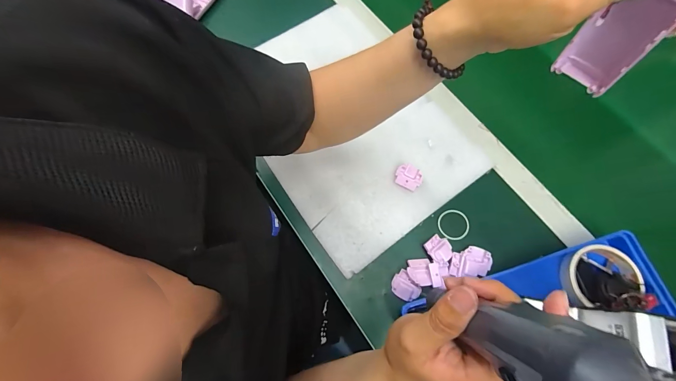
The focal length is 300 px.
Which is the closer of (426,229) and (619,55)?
(619,55)

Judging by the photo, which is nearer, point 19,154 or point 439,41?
point 19,154

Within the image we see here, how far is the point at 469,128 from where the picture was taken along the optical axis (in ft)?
1.56

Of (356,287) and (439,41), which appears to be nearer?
(439,41)

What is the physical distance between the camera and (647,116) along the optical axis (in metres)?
0.55

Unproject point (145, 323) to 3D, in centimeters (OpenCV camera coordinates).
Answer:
(-11.7, 8.1, 18.5)

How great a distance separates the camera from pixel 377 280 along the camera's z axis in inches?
16.19

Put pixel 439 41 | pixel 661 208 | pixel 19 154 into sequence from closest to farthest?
pixel 19 154
pixel 439 41
pixel 661 208

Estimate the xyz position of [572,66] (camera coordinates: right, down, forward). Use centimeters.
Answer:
(19.2, -10.2, 24.9)

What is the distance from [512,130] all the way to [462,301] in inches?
27.85

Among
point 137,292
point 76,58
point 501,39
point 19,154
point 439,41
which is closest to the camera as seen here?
point 19,154

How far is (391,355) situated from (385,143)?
0.977 feet

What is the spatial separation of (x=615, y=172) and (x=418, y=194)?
0.45 meters

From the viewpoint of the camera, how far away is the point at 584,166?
637 millimetres

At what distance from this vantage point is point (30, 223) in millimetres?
140

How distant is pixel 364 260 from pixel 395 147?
0.561ft

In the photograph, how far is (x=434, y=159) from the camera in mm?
456

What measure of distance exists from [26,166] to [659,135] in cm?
81.9

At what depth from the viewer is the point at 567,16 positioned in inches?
6.89

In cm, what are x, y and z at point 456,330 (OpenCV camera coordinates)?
(7.4, 8.7, 19.0)

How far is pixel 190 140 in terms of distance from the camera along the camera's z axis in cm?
21.9

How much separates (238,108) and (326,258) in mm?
244

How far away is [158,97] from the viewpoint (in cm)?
19.0
